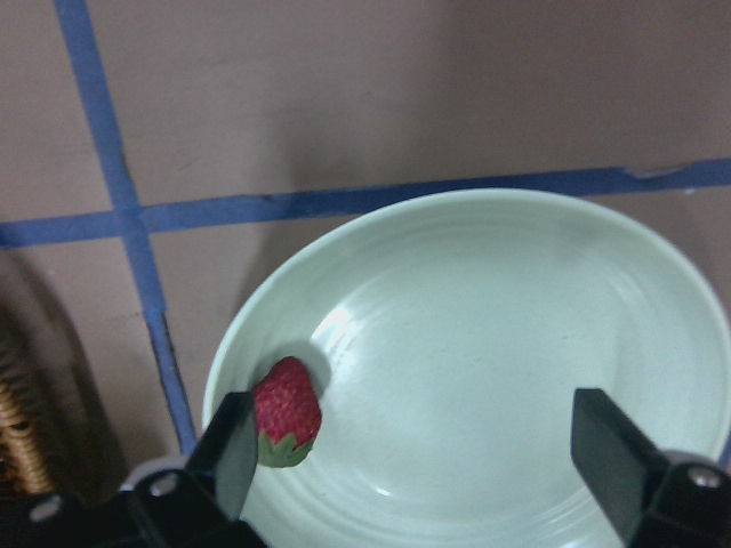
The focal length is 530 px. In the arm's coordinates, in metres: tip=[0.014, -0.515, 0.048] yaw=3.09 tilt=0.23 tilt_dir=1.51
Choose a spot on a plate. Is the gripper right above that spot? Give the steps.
Plate: pixel (448, 319)
Going straight down, the gripper lands at: (407, 323)
Error right in the picture ≈ 0.015 m
Error up in the picture ≈ 0.001 m
Picture right, in the arm's axes = (cos(yaw), sin(yaw)) = (cos(3.09), sin(3.09)) = (-0.999, 0.052)
Picture up, in the arm's axes = (-sin(yaw), cos(yaw)) = (-0.052, -0.999)
Move = error right × picture right + error up × picture up = 0.015 × (-0.999, 0.052) + 0.001 × (-0.052, -0.999) = (-0.015, 0.000) m
Target = tip + move = (0.014, -0.515) + (-0.015, 0.000) = (-0.001, -0.515) m
Distance to move = √((-0.015)² + 0.000²) = 0.015 m
Lined up (within 0.02 m)? 0.015 < 0.02, so yes
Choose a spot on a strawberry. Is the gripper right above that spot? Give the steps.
Strawberry: pixel (288, 413)
Going straight down, the gripper lands at: (407, 323)
Error right in the picture ≈ -0.043 m
Error up in the picture ≈ -0.023 m
Picture right, in the arm's axes = (cos(yaw), sin(yaw)) = (cos(3.09), sin(3.09)) = (-0.999, 0.052)
Picture up, in the arm's axes = (-sin(yaw), cos(yaw)) = (-0.052, -0.999)
Move = error right × picture right + error up × picture up = -0.043 × (-0.999, 0.052) + (-0.023) × (-0.052, -0.999) = (0.044, 0.021) m
Target = tip + move = (0.014, -0.515) + (0.044, 0.021) = (0.058, -0.494) m
Distance to move = √(0.044² + 0.021²) = 0.049 m
Lined up (within 0.02 m)? 0.049 ≥ 0.02, so no
